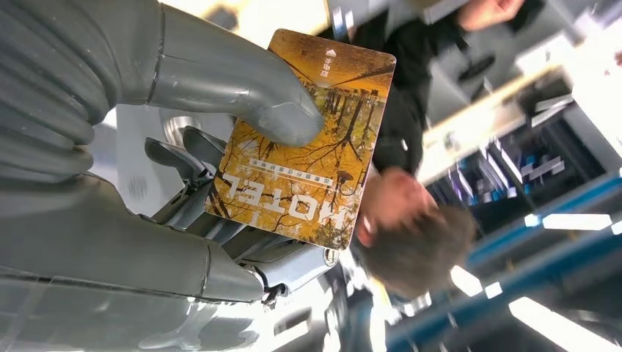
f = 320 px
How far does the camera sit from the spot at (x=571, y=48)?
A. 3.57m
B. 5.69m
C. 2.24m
C
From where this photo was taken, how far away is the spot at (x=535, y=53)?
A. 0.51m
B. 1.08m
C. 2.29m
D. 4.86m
C
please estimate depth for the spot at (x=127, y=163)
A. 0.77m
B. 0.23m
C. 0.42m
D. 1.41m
D
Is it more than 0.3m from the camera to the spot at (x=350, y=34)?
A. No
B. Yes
B
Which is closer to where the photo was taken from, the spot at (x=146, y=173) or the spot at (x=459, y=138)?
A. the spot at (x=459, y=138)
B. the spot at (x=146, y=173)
B
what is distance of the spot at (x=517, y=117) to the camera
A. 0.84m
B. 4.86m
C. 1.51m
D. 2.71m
D
